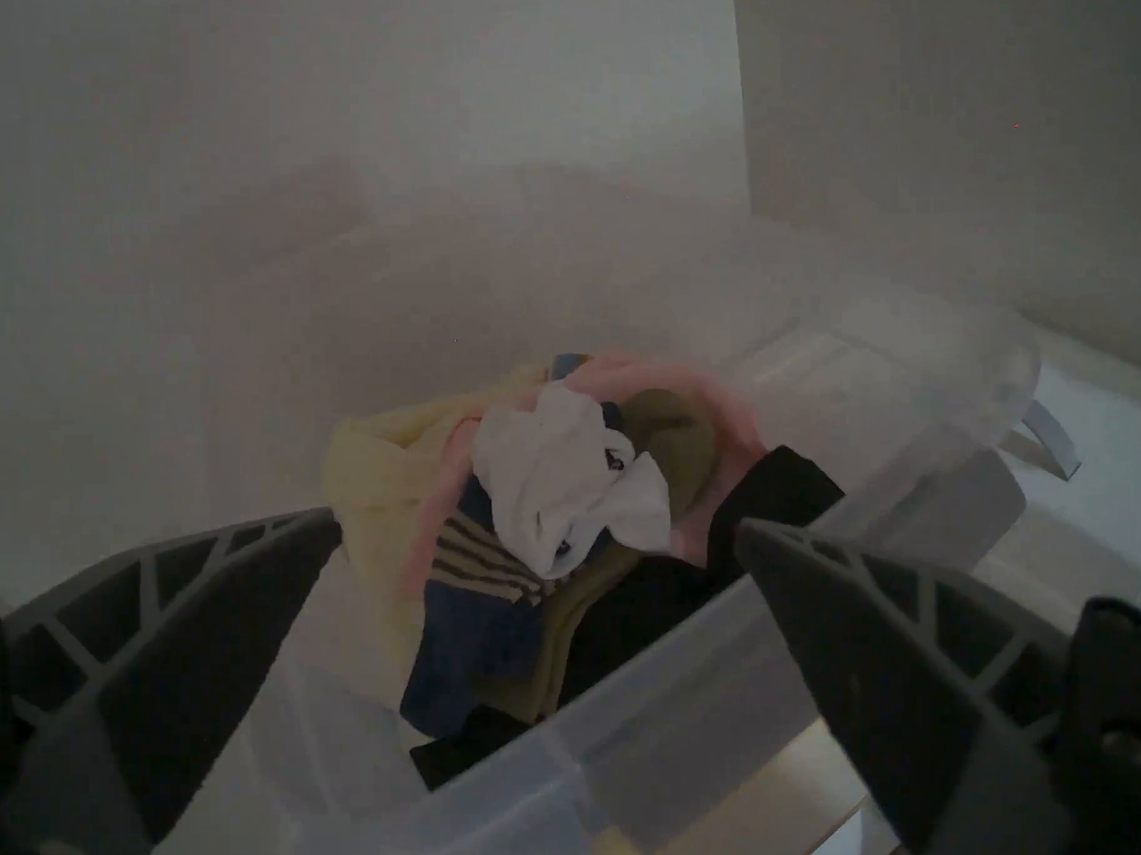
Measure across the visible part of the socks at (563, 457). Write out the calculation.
True span ≈ 8.7 cm
Edges: (539, 392), (594, 543)
Span in the image = √((594 - 539)² + (543 - 392)²) = 161 px
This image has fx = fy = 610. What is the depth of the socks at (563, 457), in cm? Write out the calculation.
Distance = focal length · true span / span in the image = 610 · 8.7 / 161 = 33.0 cm
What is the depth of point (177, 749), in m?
0.066
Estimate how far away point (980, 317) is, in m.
0.543
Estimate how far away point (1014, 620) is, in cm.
6.3
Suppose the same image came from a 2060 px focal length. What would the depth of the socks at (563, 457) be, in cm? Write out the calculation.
Distance = focal length · true span / span in the image = 2060 · 8.7 / 161 = 111.3 cm
